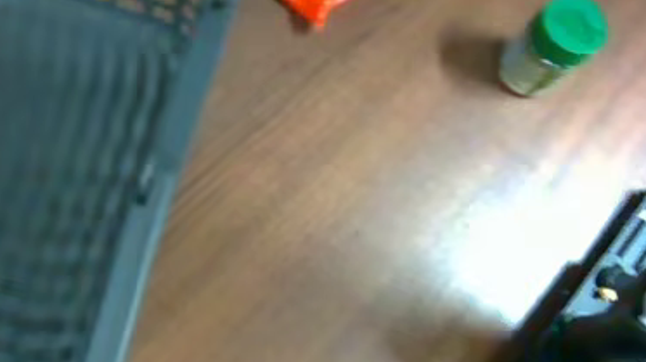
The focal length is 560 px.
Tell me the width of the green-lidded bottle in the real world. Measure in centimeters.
Something like 5.9cm.
